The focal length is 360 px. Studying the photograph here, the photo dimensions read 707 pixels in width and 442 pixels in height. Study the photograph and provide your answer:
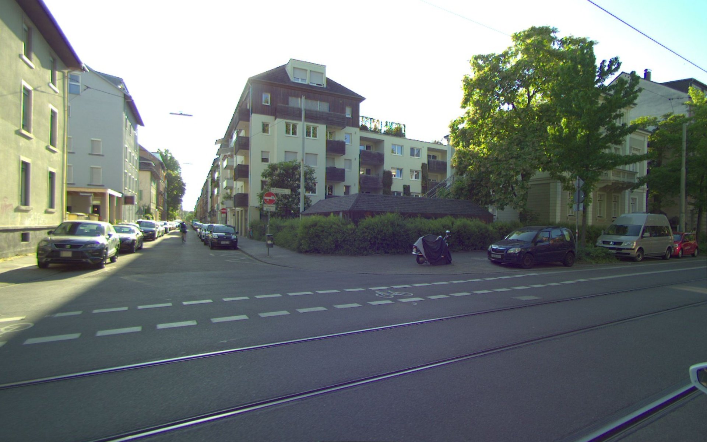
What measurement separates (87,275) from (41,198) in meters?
11.4

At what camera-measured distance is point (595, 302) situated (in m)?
7.13

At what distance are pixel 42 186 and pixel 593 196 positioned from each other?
3564cm

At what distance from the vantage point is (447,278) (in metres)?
10.2

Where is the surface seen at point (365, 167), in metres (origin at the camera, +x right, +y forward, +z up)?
(1.21, 47.60, 7.08)

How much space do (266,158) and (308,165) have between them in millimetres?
3488

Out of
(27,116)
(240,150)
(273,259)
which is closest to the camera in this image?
(273,259)

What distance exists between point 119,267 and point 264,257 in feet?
18.1

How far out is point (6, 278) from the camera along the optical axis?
9.02 m

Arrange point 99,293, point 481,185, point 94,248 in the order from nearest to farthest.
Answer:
point 99,293
point 94,248
point 481,185

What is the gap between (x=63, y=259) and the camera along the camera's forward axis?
12.8 metres

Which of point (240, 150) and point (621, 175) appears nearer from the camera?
point (621, 175)

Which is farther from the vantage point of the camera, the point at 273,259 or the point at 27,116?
the point at 27,116

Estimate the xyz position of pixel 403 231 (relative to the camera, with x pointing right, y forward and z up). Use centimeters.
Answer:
(227, 1724, -35)

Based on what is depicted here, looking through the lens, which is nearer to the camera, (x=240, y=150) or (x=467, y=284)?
(x=467, y=284)

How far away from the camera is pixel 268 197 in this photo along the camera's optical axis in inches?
704

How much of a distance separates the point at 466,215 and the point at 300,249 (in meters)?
9.44

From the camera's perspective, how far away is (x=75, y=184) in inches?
1173

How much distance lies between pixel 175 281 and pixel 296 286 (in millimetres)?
3048

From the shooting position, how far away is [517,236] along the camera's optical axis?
1449cm

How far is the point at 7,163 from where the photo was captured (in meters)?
14.0

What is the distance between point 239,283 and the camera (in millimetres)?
8458

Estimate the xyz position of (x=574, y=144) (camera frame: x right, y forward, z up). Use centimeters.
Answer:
(1041, 1726, 362)
